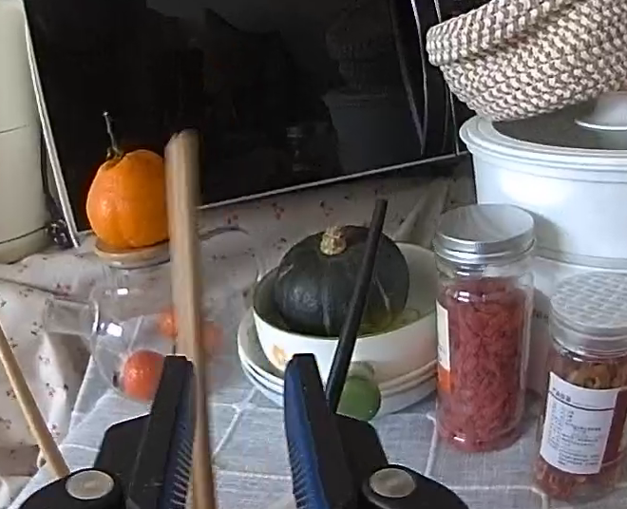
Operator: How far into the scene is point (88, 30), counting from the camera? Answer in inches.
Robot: roughly 17 inches
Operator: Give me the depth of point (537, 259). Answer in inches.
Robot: roughly 13 inches
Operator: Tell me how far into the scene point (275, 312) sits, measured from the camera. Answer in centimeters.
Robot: roughly 42 centimeters
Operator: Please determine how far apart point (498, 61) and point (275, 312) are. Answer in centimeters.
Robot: roughly 23 centimeters
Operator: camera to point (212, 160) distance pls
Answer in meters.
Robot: roughly 0.51 meters
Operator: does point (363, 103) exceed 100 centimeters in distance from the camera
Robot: no
